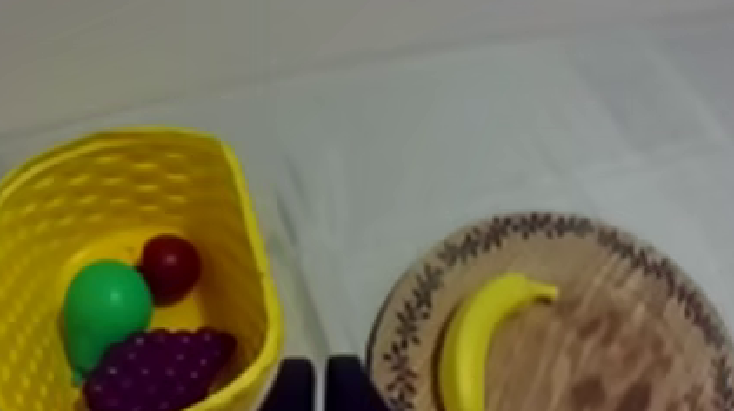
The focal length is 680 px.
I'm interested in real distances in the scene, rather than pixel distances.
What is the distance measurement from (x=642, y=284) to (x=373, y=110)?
315mm

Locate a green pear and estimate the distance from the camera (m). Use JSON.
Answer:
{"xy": [105, 312], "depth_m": 0.460}

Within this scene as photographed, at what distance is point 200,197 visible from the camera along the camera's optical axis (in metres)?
0.54

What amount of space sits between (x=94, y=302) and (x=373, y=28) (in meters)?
0.42

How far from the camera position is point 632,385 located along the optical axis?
0.49 m

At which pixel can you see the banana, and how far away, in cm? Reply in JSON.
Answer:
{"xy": [480, 347], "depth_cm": 49.7}

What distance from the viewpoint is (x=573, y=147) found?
2.170 ft

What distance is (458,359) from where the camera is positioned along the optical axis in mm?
485

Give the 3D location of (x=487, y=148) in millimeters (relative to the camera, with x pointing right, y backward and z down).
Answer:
(119, -655, -55)

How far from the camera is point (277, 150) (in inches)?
25.25

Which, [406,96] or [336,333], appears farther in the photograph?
[406,96]

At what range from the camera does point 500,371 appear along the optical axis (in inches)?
19.78

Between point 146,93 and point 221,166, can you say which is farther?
point 146,93

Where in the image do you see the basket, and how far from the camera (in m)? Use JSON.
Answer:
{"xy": [33, 251], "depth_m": 0.473}

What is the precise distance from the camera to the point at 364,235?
58.0 centimetres

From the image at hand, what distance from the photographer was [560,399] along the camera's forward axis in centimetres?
48.9

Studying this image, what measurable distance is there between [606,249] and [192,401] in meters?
0.37

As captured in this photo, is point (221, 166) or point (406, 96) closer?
point (221, 166)

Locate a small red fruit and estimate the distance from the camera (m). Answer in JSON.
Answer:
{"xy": [171, 265], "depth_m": 0.517}

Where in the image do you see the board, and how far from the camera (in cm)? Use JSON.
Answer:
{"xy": [590, 399], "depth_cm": 48.8}

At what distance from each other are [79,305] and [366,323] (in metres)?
0.22

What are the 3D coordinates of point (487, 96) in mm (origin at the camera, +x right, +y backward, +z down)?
(129, -702, -115)
